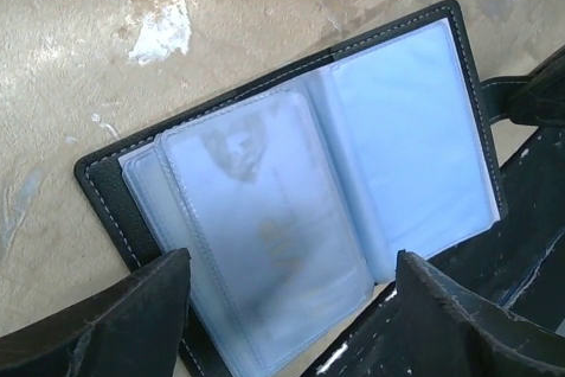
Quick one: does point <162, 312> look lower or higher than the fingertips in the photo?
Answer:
lower
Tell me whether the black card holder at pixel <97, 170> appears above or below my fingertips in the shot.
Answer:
above
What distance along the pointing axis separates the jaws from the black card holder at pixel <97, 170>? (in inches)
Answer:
0.7
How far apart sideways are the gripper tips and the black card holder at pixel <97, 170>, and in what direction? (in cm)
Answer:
5.9 left
